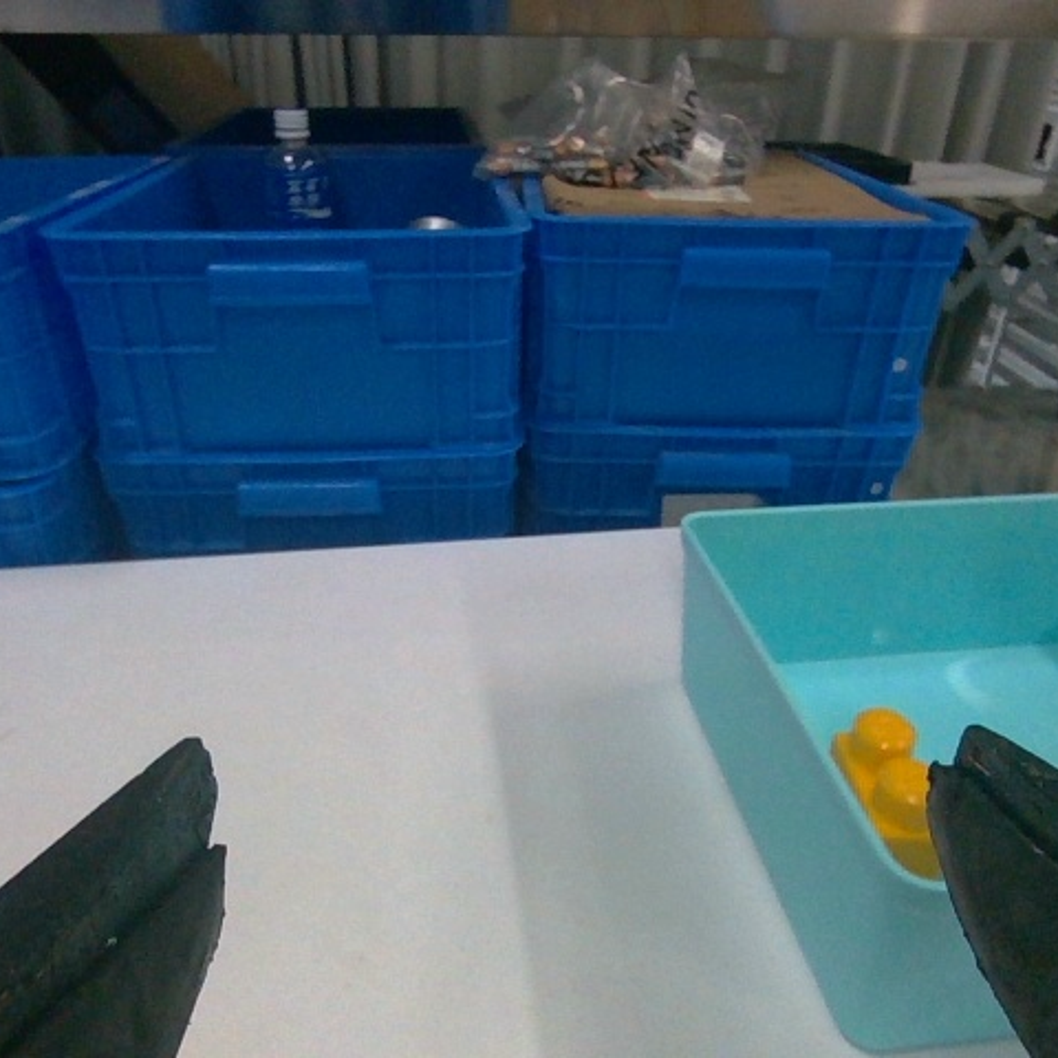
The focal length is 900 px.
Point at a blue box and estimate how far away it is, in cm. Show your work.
Pixel: (239, 336)
Opposite edges: (75, 306), (518, 294)
Apparent size = sqrt((518 - 75)**2 + (306 - 294)**2) = 443 px
Physical size ~ 29.3 cm
Distance = focal length * physical size / apparent size = 900 * 29.3 / 443 = 59.5 cm
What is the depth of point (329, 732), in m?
0.467
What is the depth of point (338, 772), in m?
0.442
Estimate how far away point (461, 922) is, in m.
0.367
